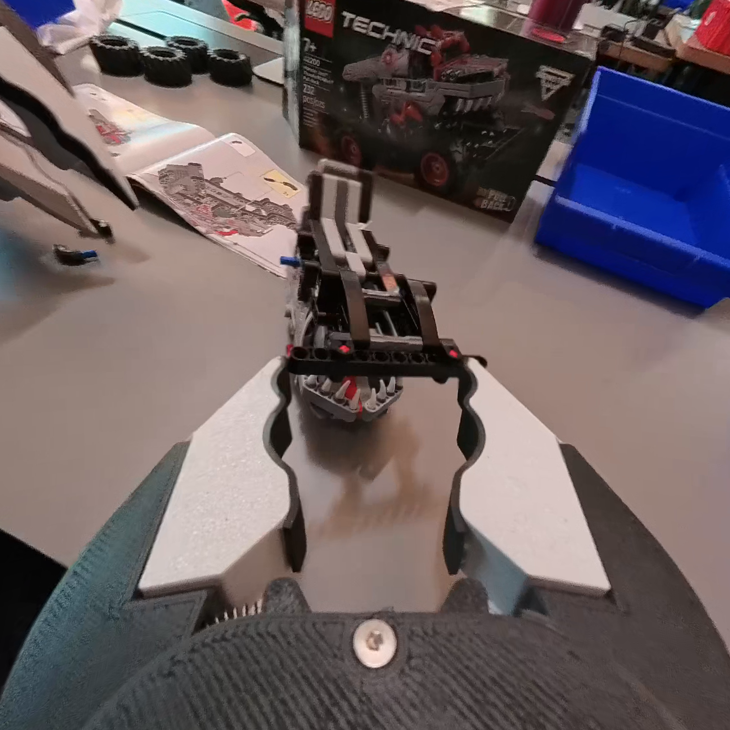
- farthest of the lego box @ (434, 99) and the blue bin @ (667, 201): the blue bin
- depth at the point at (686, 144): 49.1 centimeters
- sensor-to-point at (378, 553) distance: 17.9 centimeters
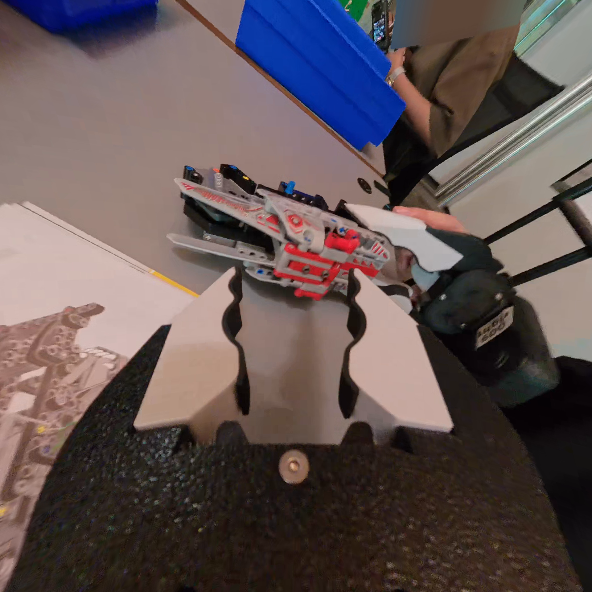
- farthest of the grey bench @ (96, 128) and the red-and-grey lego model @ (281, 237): the grey bench
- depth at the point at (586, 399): 25.4 centimeters
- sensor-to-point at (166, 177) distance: 21.0 centimeters
